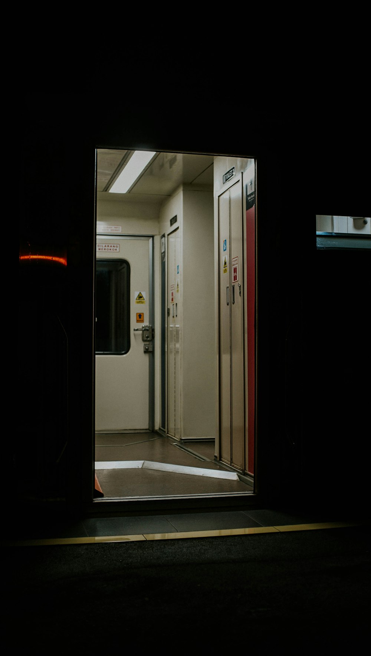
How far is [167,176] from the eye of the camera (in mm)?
6590

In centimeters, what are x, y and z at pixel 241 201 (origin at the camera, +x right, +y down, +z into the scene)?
(48, -109, 516)

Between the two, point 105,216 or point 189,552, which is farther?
point 105,216

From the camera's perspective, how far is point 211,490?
178 inches

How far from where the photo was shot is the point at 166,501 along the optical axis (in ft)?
13.3

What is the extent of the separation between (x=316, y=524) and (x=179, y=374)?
336cm

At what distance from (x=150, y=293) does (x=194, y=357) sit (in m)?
1.50

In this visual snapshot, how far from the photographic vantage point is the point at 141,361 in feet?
25.8

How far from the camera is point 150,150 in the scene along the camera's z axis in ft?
13.3

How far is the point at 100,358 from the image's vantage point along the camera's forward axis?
775 centimetres

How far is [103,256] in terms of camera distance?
25.8 feet

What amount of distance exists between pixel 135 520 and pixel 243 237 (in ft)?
8.23

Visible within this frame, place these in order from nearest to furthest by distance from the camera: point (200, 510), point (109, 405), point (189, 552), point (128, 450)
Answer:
point (189, 552)
point (200, 510)
point (128, 450)
point (109, 405)

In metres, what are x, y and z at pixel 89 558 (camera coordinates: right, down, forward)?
(-0.50, 1.20, 3.12)

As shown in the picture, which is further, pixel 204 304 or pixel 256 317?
pixel 204 304

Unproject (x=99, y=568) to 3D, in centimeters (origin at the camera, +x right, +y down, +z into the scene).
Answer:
(-43, 120, 299)

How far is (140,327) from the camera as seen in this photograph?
26.0 feet

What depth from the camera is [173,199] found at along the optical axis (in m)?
7.26

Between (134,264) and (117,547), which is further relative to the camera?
(134,264)

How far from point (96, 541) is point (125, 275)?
495cm

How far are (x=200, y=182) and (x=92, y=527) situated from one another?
4.34 meters

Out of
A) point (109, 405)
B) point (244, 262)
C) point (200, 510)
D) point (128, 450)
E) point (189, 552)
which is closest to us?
point (189, 552)

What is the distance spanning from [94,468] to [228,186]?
291cm
